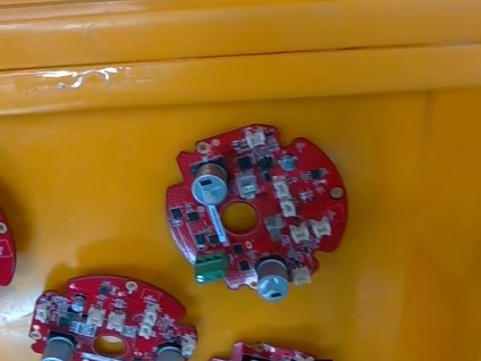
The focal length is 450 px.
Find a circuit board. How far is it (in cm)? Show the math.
Pixel: (298, 200)
Edge pixels: (167, 211), (347, 201)
Span in the image = √((347 − 167)² + (211 − 201)²) = 180 px
True span ≈ 9.1 cm
Distance = focal length × true span ÷ span in the image = 450 × 9.1 ÷ 180 = 22.8 cm
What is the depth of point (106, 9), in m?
0.158
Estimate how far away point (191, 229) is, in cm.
23.5
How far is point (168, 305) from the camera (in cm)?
23.9
